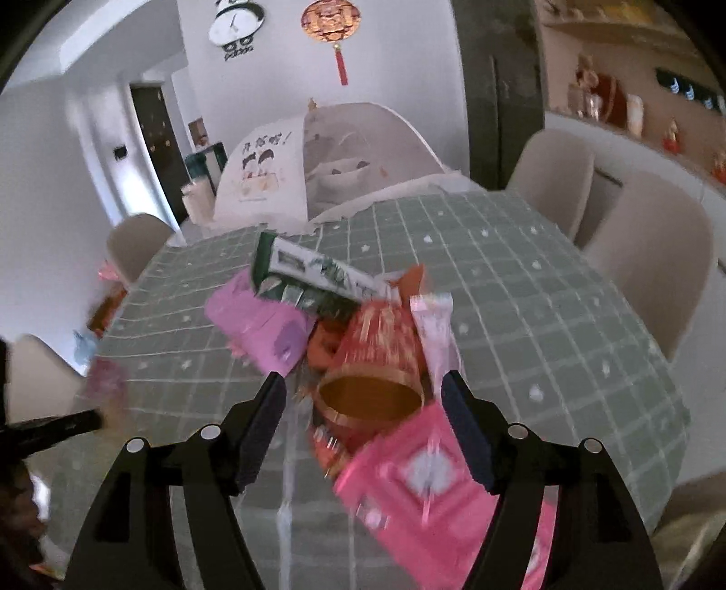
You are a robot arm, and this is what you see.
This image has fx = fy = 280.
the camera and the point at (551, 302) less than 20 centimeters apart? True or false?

false

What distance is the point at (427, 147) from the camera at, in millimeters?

~610 millimeters

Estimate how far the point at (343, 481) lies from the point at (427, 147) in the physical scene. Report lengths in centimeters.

~70.3 centimeters

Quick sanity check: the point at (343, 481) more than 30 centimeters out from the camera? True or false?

false

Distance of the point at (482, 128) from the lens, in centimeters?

~140.3 centimeters

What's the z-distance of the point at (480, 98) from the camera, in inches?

~50.1 inches

